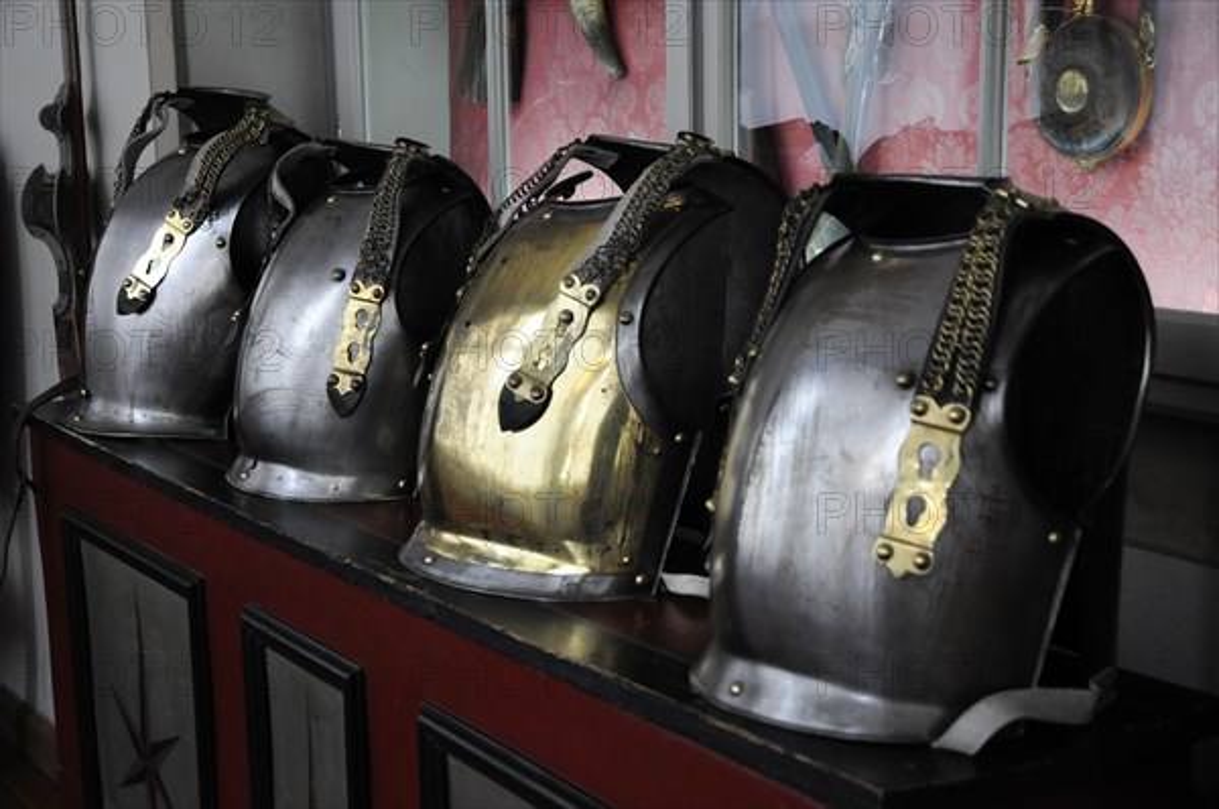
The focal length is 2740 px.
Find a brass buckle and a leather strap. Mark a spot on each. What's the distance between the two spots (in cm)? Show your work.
Brass buckle: at (921, 488), depth ≈ 188.3 cm
Leather strap: at (1027, 708), depth ≈ 188.0 cm
Difference in the image plane ≈ 16.7 cm
Depth difference = 188.3 - 188.0 = 0.3 cm
Straight-line distance = √(difference in the image plane² + depth difference²) = √(16.7² + 0.3²) = 16.7 cm
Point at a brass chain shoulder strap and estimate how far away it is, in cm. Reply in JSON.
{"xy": [949, 391], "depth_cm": 188.8}
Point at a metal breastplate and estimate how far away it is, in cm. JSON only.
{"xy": [911, 503], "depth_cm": 188.6}
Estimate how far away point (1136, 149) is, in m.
2.30
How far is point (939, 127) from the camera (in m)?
2.52
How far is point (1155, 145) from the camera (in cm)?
228.4
